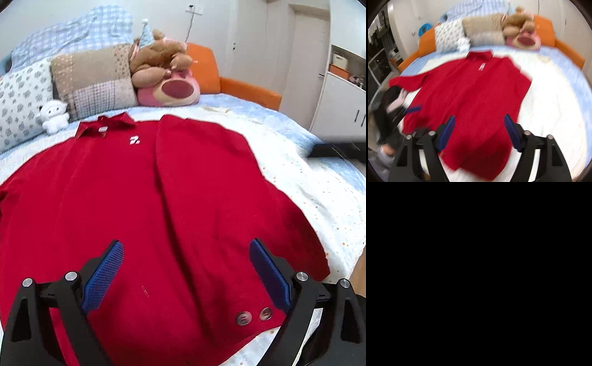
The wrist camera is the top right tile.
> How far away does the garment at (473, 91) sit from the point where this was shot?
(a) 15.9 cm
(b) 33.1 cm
b
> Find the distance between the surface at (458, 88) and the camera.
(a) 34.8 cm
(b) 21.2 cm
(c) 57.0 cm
a
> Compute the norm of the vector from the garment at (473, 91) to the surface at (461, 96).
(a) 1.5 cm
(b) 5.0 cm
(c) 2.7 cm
b
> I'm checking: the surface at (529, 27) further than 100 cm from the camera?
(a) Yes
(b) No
b
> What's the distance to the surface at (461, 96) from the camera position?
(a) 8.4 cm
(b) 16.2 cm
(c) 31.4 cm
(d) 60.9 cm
c
